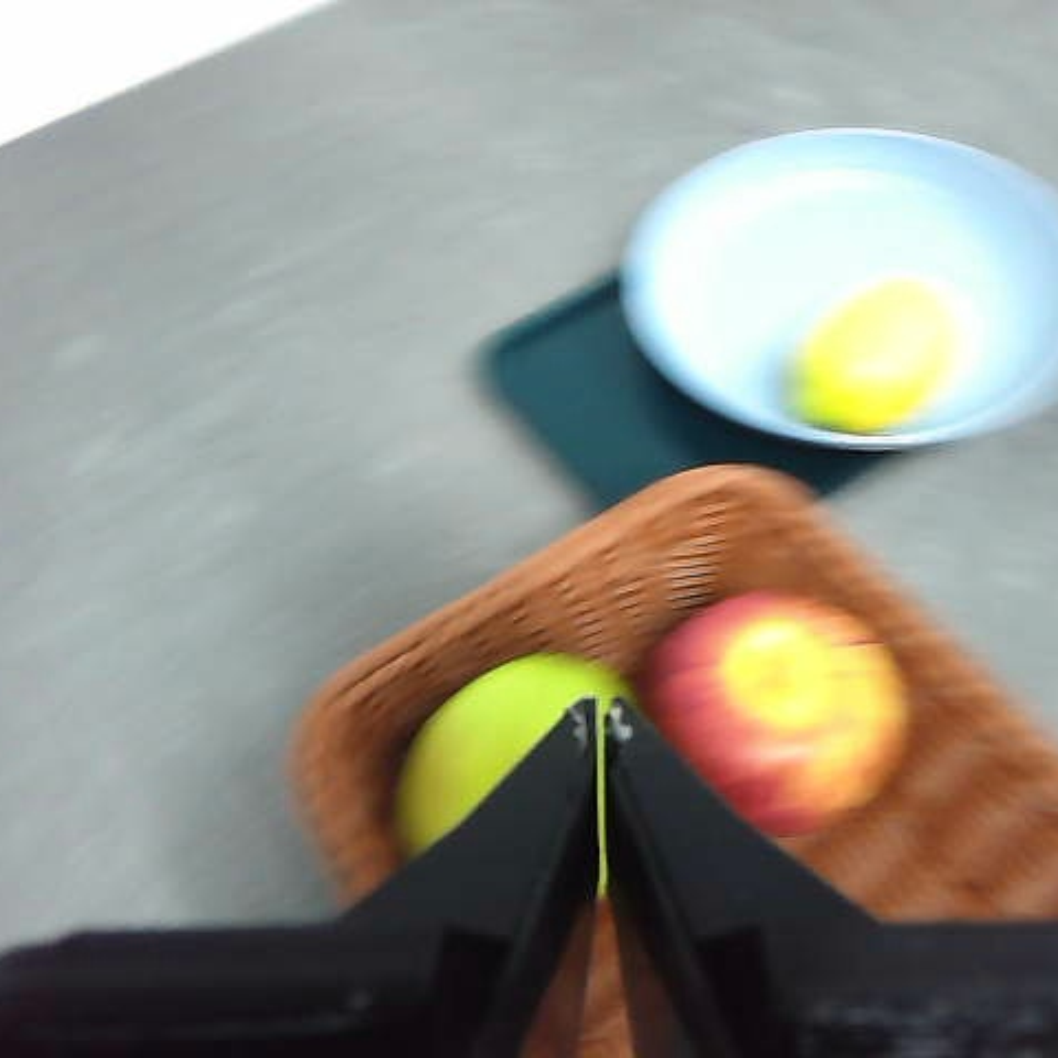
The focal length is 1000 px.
Tell me how far into the scene the green apple near column 492, row 721 sits, measured from the camera.
a) 6 inches b) 3 inches c) 12 inches
c)
Between the basket weave near column 988, row 827 and the black tray near column 571, row 373, which is nearer the lens?
a) the black tray b) the basket weave
b)
teleop here, will the lemon near column 880, row 353 fit between the pads at 2 inches open?
a) No b) Yes
a)
